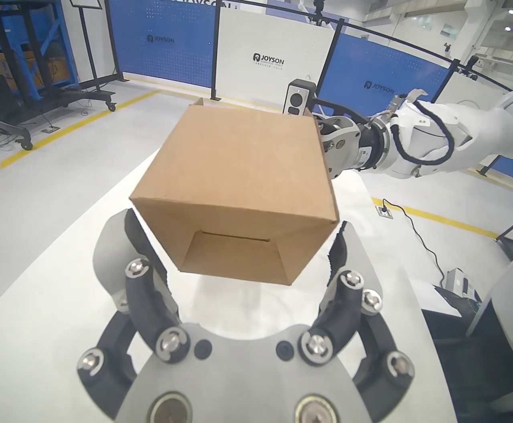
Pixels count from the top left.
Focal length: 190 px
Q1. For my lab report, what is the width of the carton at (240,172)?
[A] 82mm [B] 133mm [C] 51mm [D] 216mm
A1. A

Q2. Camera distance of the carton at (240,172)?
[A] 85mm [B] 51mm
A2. A

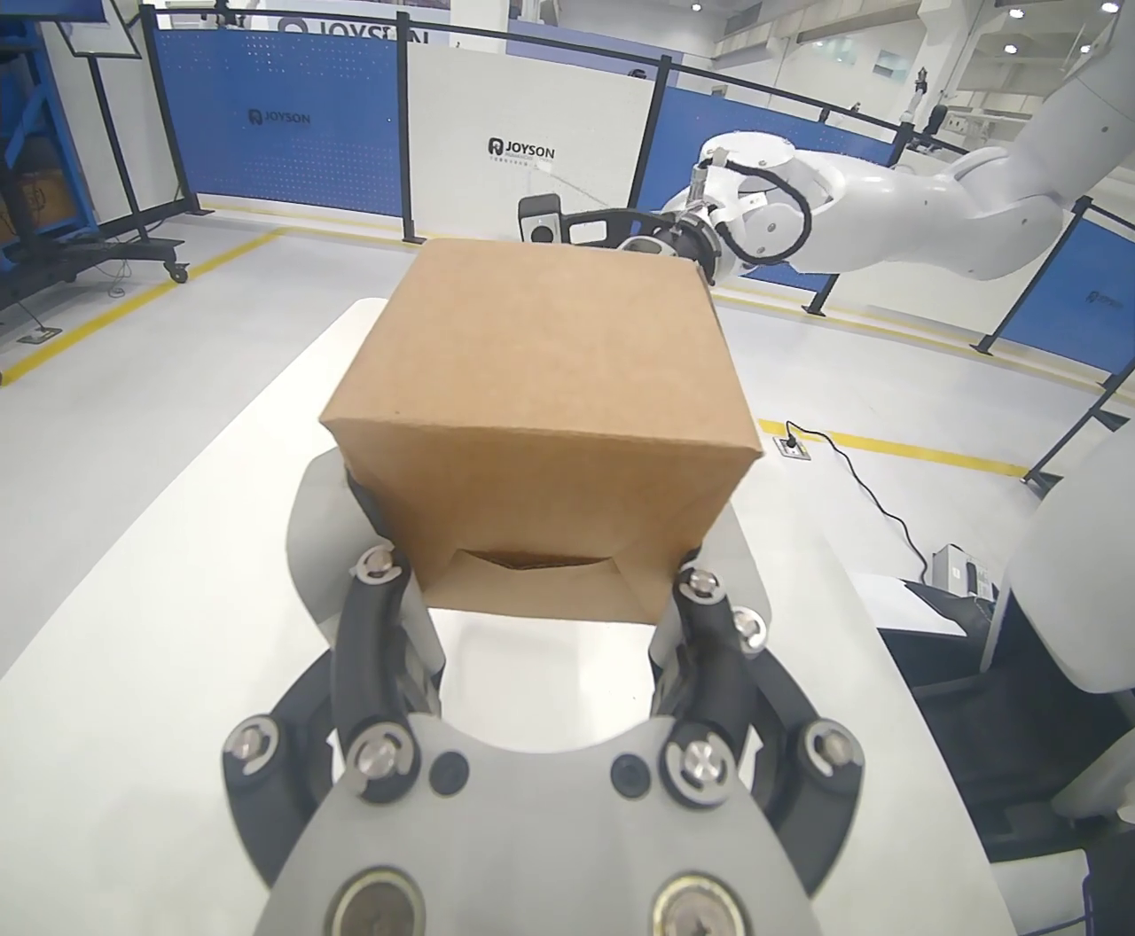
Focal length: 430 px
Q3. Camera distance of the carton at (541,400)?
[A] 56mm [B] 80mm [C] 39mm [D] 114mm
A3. B

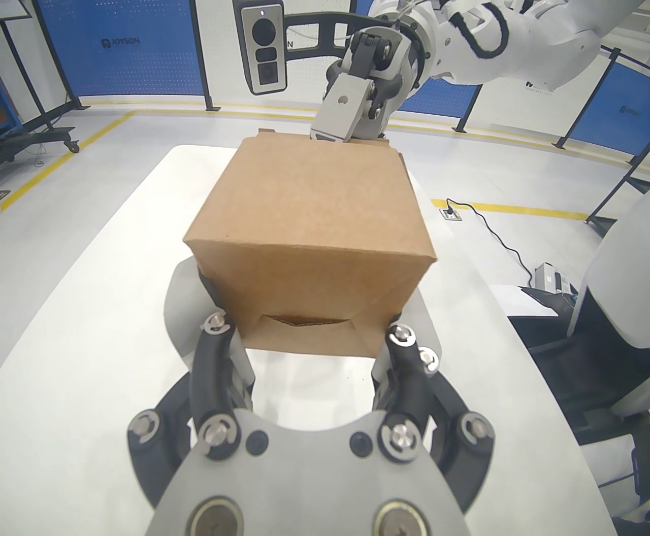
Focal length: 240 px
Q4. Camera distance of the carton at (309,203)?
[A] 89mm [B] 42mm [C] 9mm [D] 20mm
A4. A

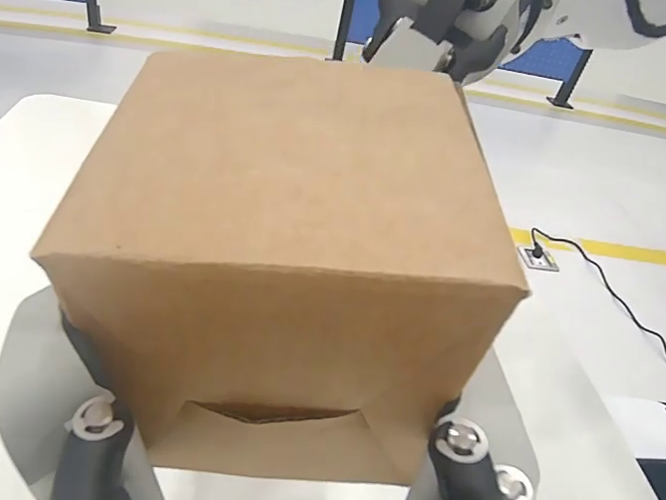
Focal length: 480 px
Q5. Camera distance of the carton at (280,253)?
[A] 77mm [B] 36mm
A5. A

